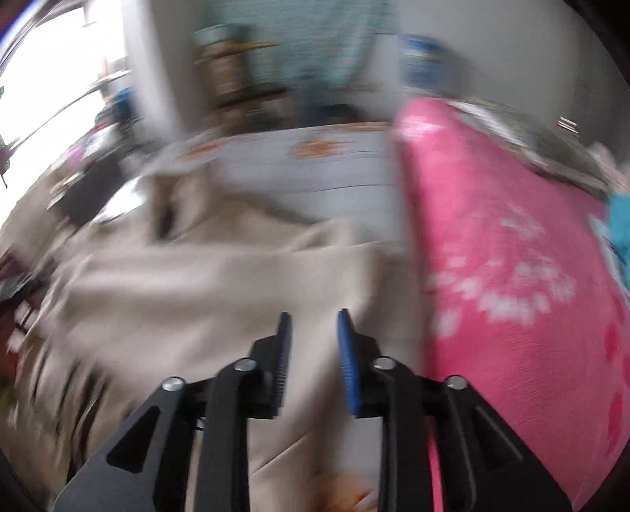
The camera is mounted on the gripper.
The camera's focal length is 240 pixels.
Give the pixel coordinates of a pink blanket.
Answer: [512, 276]
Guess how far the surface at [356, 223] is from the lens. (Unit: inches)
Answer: approx. 9.9 inches
